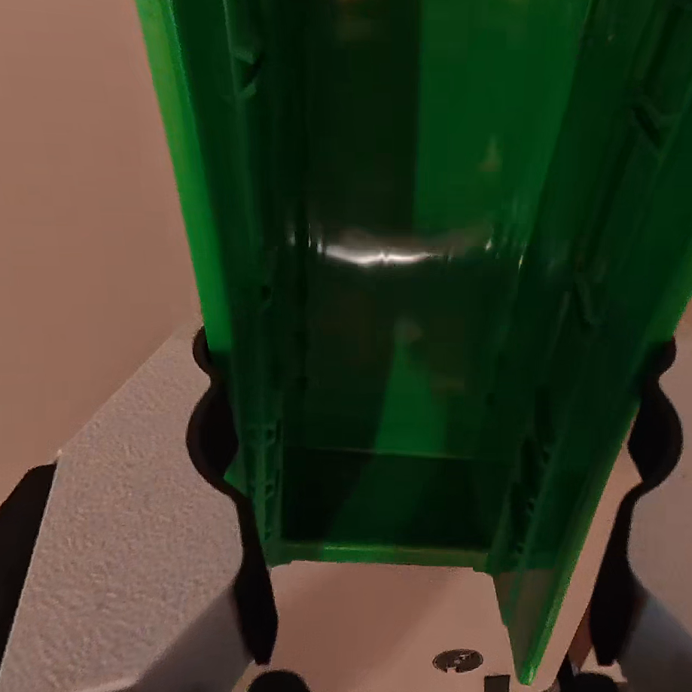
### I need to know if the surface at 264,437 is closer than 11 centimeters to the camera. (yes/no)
no

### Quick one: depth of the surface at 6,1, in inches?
7.2 inches

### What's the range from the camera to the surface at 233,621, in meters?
0.072 meters

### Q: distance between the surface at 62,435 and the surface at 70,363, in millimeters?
44 millimeters

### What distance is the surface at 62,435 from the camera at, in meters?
0.289 meters

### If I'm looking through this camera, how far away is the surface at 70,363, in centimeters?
26.3 centimeters

